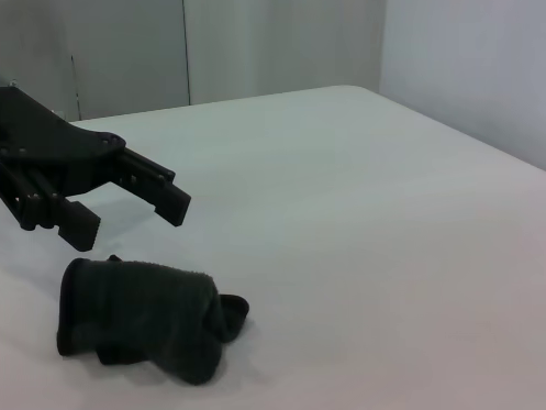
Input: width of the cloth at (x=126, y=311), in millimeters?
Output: 52 millimeters
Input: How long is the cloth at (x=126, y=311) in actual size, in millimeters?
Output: 103 millimeters
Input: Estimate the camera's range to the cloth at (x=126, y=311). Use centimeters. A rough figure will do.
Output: 37 centimeters
